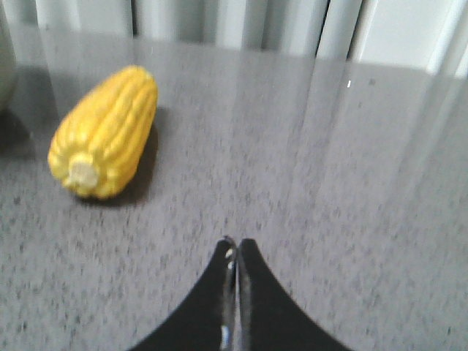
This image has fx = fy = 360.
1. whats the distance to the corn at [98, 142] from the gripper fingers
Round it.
13 cm.
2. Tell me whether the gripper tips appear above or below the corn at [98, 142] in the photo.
Below.
